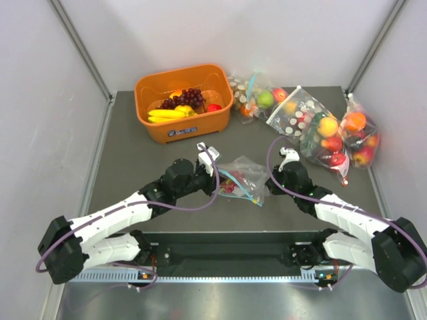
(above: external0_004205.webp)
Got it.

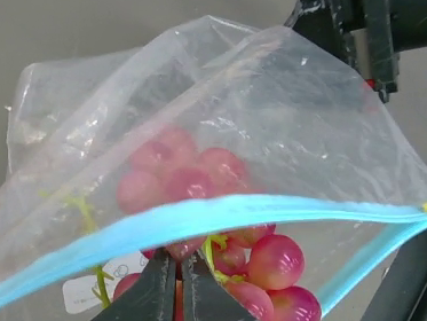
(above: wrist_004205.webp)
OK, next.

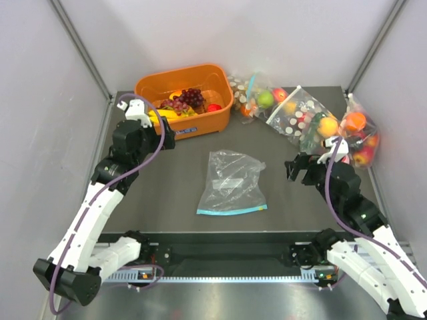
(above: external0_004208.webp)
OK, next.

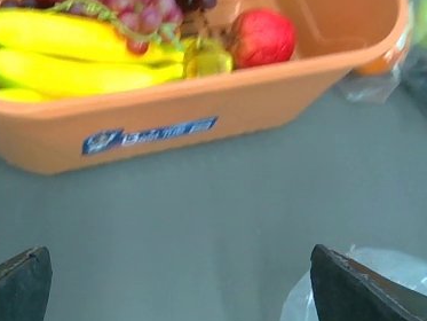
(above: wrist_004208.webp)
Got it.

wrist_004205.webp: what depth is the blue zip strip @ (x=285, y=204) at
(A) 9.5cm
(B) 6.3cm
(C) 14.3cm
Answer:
C
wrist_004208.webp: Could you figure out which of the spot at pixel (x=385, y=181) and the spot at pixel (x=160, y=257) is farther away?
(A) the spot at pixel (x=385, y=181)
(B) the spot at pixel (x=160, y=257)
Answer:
A
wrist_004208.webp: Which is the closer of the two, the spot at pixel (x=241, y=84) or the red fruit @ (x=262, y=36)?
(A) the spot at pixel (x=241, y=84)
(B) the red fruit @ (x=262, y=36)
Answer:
A
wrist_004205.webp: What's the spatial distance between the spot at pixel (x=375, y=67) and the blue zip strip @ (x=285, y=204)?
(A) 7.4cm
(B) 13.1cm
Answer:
B
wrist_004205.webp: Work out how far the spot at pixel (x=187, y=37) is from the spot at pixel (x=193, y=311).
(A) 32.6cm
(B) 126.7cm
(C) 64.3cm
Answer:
A
